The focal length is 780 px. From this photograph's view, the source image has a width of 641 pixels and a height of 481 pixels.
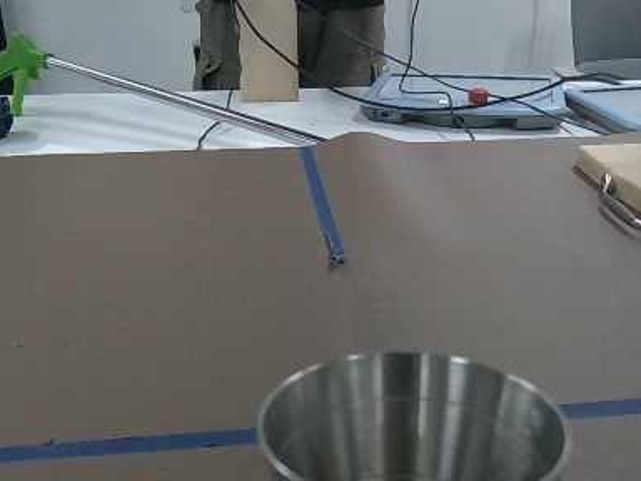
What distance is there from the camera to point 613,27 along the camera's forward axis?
2.156 metres

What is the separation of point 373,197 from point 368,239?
0.249ft

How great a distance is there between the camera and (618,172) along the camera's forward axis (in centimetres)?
56.1

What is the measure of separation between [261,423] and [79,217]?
15.47 inches

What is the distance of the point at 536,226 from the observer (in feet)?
1.691

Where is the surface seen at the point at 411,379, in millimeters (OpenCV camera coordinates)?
(25, 38, 208)

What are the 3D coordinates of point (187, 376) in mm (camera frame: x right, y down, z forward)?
(-61, 63, 359)

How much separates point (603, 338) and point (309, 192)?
0.261 metres

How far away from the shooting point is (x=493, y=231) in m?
0.510

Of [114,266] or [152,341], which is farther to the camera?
[114,266]

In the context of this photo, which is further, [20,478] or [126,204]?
[126,204]

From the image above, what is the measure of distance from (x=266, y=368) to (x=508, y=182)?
30.6cm

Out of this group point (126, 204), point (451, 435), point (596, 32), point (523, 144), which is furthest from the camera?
point (596, 32)

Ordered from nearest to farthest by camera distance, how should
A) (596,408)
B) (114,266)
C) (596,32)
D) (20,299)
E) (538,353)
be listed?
(596,408)
(538,353)
(20,299)
(114,266)
(596,32)

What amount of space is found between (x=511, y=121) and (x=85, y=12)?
1713 millimetres

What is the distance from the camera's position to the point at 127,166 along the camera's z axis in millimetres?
641

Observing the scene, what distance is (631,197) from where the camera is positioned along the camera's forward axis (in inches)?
21.19

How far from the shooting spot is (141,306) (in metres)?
0.420

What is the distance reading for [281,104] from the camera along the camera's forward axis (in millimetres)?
1251

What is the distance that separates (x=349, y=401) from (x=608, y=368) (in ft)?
0.655

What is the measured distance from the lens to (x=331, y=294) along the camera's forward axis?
43.2 cm

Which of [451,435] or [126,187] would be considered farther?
[126,187]

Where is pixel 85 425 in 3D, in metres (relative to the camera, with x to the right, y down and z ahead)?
(-0.099, 0.078, 0.327)
